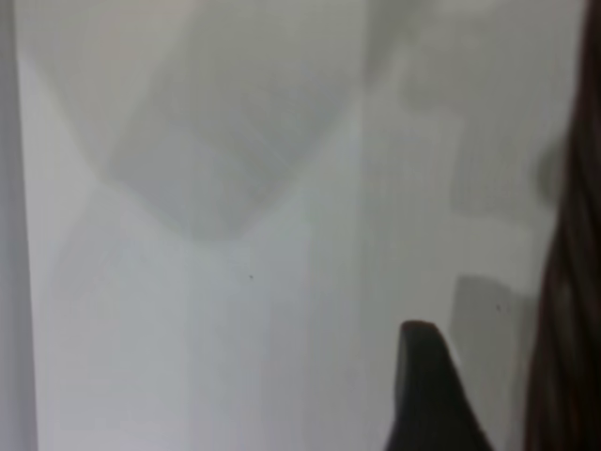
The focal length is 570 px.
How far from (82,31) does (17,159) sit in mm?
79

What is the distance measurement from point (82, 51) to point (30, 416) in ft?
0.635

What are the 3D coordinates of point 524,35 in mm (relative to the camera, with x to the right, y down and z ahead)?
(69, -62, 183)

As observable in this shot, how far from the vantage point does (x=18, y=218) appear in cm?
30.8

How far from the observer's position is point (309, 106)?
0.726 ft

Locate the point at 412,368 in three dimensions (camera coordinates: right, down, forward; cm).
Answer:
(1.9, 2.5, 10.5)

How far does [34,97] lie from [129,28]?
71mm

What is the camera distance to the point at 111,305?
0.279 m

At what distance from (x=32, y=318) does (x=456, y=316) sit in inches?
8.79

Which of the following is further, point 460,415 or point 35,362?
point 35,362

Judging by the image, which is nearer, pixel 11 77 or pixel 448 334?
pixel 448 334

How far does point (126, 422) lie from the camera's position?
278 mm

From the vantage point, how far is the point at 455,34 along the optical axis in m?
0.193

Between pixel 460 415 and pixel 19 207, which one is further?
pixel 19 207

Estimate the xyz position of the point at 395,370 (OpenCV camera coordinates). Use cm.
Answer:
(3.2, 5.0, 21.0)

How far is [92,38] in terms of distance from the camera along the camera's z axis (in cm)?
27.4

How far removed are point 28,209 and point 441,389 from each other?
0.879 feet

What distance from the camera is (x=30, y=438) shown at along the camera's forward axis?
1.026 feet

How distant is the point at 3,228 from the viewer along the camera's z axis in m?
0.308

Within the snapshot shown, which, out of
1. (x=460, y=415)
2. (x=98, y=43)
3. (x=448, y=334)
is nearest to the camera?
(x=460, y=415)

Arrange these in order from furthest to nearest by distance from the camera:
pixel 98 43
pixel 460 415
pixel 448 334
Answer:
pixel 98 43, pixel 448 334, pixel 460 415

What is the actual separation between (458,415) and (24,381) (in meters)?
0.293

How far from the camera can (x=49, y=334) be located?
0.979 ft
